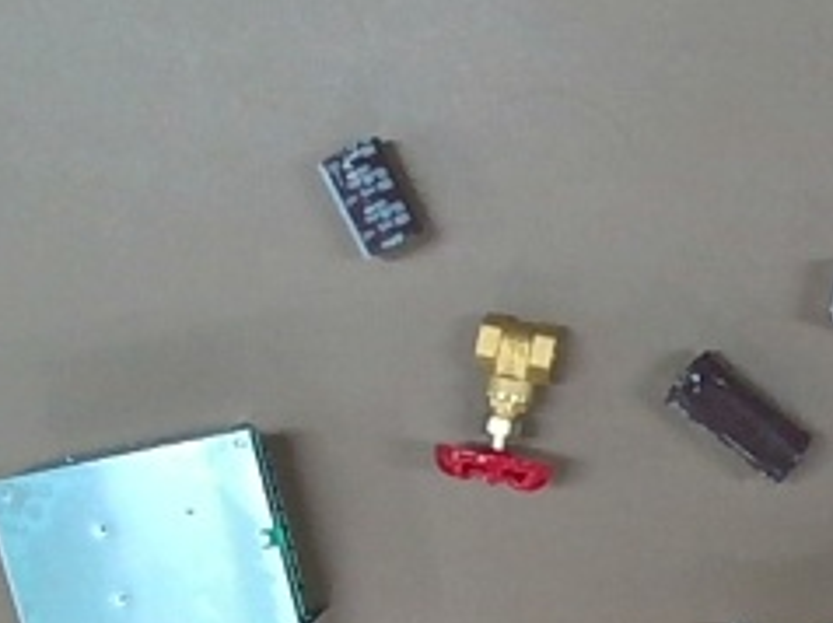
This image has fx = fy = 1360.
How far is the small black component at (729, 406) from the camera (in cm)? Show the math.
Real size ≈ 6.4 cm
Edges: (682, 371), (800, 459)
Size in the image = √((800 − 682)² + (459 − 371)²) = 147 px
Depth = focal length × real size / size in the image = 1360 × 6.4 / 147 = 59.2 cm
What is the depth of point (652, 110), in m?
0.594
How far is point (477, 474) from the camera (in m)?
0.593
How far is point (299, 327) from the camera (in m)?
0.622
